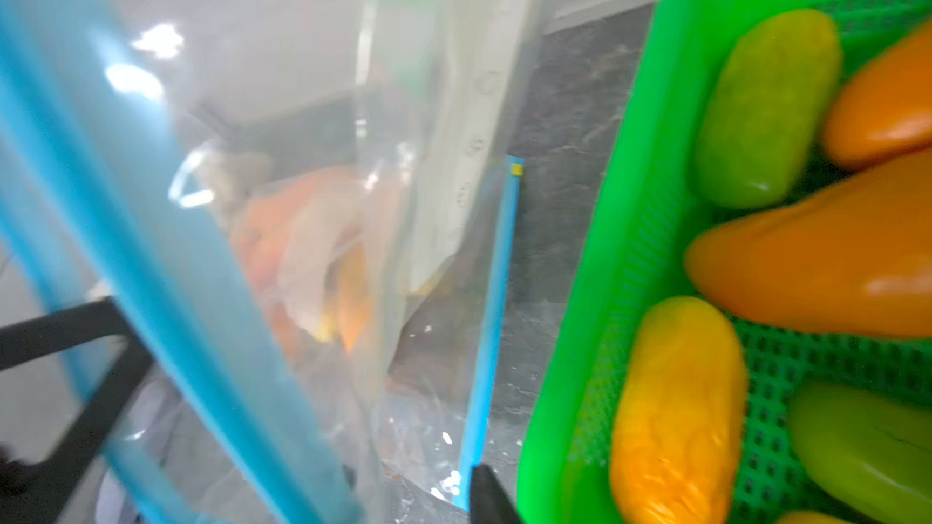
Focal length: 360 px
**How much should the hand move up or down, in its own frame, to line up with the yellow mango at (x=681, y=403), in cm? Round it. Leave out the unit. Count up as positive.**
-4

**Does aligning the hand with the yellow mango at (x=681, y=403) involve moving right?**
Yep

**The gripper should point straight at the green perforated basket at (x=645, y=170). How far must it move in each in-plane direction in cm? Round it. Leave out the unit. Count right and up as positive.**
(+12, +5)

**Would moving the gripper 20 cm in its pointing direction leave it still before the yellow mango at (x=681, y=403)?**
Nope

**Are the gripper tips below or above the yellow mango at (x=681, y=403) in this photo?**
Below

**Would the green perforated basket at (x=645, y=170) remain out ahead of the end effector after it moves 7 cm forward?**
Yep

